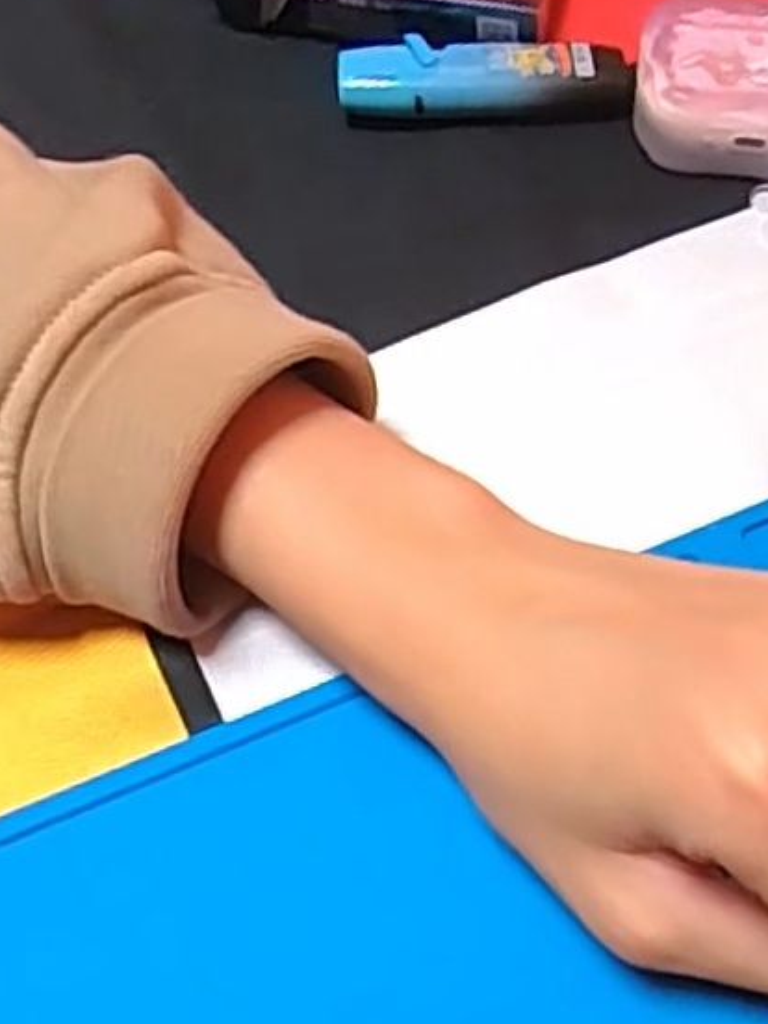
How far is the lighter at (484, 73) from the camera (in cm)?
34.8
